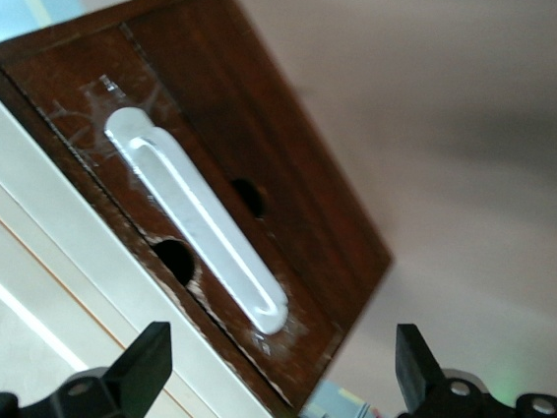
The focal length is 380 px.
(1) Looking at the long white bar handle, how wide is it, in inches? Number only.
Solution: 1.4
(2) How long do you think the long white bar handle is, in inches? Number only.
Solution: 8.0
